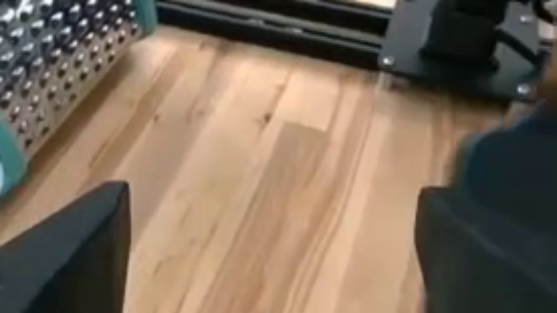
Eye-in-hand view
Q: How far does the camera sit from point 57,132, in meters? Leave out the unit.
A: 0.515
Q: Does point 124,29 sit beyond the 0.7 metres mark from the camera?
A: No
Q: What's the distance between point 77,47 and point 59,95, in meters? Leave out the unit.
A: 0.038
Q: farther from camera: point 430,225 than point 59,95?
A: No
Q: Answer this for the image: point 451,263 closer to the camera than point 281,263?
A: Yes
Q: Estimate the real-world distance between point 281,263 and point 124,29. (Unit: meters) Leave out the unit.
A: 0.227
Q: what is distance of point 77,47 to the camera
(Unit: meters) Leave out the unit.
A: 0.470
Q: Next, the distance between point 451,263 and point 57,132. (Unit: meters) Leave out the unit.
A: 0.467
